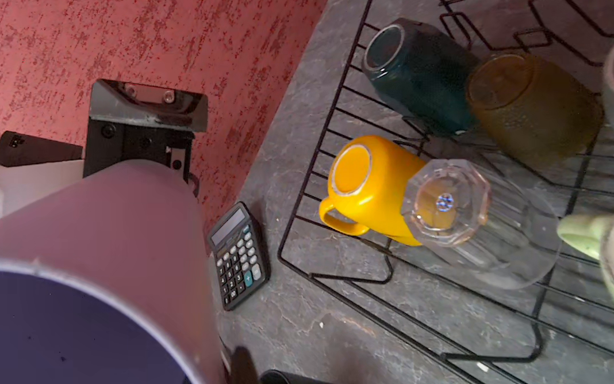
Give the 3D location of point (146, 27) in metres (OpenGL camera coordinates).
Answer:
(-0.299, 0.288, -0.655)

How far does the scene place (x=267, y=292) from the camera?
2.075 ft

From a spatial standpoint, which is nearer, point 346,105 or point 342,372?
point 342,372

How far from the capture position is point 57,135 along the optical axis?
62.3 cm

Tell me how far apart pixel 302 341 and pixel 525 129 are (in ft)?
1.17

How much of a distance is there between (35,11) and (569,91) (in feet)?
2.32

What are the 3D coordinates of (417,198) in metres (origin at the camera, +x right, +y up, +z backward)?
(0.084, -0.003, -0.349)

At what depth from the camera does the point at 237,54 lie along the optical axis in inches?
30.44

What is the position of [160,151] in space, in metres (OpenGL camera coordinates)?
(-0.091, 0.024, -0.226)

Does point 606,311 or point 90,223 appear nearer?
point 90,223

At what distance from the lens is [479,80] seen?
354 millimetres

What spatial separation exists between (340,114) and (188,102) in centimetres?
45.7

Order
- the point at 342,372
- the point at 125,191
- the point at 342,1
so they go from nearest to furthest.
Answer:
the point at 125,191 → the point at 342,372 → the point at 342,1

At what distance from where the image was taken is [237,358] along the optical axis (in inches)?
3.57

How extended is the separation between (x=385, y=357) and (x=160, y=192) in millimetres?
376

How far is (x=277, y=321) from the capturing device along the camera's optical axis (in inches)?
23.49

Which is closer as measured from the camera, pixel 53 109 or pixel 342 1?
pixel 53 109

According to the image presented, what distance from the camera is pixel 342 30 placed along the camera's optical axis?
705mm

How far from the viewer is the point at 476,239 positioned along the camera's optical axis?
321mm

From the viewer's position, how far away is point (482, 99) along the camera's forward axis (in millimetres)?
347

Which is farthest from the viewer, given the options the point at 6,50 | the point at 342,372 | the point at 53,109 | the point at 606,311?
the point at 53,109

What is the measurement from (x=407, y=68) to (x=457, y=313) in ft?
0.72

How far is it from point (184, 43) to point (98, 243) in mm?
715
